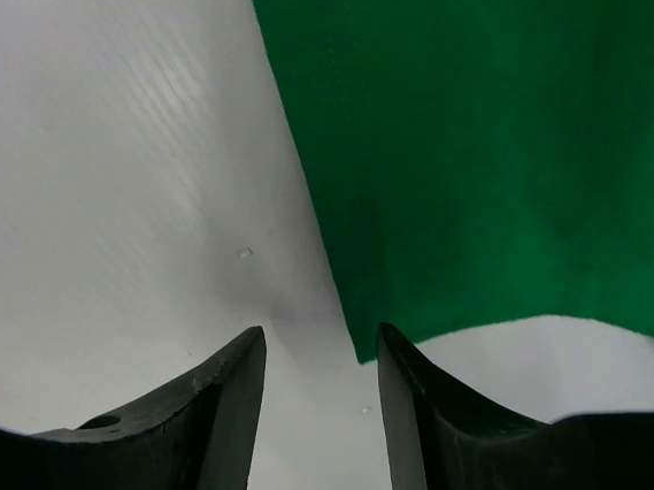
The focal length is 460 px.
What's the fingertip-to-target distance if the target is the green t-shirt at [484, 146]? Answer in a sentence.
Distance from the claw tips to the green t-shirt at [484, 146] is estimated at 76 millimeters.
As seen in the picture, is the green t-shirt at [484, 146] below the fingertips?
No.
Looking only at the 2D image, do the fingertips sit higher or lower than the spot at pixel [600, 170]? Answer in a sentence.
The fingertips are lower in the 2D image.
